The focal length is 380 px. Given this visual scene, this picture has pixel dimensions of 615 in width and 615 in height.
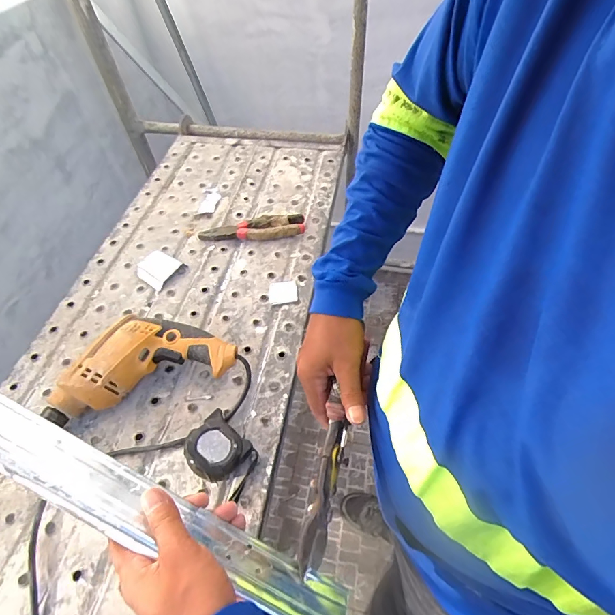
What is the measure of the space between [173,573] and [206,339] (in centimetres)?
29.4

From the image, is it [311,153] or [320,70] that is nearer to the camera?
[311,153]

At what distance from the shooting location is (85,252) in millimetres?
1048

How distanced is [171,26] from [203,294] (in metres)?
0.93

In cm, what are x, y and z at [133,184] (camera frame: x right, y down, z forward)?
(-58.7, -41.4, 127.8)

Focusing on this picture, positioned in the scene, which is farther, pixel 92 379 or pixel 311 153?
pixel 311 153

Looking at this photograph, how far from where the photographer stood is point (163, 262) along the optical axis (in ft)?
2.20

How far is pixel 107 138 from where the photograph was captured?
1110mm

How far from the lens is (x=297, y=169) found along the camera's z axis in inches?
33.55

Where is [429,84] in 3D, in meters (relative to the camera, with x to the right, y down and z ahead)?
(0.102, -0.186, 0.317)

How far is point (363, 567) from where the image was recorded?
113.7cm

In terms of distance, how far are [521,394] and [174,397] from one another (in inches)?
17.48

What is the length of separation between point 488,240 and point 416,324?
0.09 metres

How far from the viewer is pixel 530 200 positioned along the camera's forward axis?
182 millimetres

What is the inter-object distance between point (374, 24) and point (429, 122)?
88.6 centimetres

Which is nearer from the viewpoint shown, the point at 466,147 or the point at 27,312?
the point at 466,147

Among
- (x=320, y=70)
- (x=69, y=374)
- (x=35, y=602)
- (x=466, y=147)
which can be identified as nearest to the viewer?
(x=466, y=147)

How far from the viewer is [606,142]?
0.15 metres

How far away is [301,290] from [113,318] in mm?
308

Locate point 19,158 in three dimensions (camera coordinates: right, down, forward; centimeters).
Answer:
(-61.7, -31.9, 81.3)

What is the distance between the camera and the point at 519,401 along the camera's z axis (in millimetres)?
194

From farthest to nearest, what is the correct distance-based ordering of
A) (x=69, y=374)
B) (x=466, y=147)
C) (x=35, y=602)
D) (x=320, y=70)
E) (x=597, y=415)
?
(x=320, y=70) → (x=69, y=374) → (x=35, y=602) → (x=466, y=147) → (x=597, y=415)

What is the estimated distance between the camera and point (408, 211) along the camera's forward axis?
0.40 m
